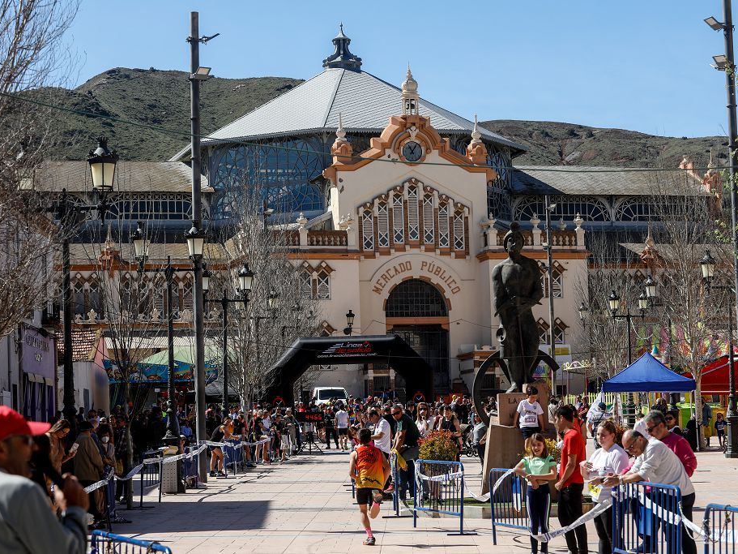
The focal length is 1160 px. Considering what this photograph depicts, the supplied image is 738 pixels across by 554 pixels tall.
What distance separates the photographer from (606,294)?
68667 millimetres

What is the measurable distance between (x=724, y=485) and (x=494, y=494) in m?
8.33

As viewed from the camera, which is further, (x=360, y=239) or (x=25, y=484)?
(x=360, y=239)

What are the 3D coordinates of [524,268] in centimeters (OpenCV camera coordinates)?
(258, -15, 1930)

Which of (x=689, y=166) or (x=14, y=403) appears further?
(x=689, y=166)

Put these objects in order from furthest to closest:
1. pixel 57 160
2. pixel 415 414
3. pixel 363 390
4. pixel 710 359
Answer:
pixel 363 390 > pixel 710 359 > pixel 415 414 > pixel 57 160

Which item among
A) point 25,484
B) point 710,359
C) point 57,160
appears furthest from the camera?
point 710,359

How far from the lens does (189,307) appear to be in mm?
71546

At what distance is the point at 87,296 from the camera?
7119cm

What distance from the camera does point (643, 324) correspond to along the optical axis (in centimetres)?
5788

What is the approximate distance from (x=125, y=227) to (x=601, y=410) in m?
52.6

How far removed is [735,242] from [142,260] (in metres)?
13.1

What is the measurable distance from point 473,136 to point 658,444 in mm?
65793

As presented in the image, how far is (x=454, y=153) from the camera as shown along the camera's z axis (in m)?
73.8

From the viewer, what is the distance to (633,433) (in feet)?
37.4

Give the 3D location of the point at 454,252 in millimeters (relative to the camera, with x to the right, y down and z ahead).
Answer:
(5433, -1538, 73604)

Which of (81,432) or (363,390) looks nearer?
(81,432)

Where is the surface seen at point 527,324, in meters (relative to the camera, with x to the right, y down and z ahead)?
(2.64, 0.79, 19.33)

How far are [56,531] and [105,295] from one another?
2972 centimetres

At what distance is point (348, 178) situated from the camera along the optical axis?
72.5 metres

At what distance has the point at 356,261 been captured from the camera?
7112 cm

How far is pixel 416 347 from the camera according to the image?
74024mm

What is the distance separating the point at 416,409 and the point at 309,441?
26.6 ft
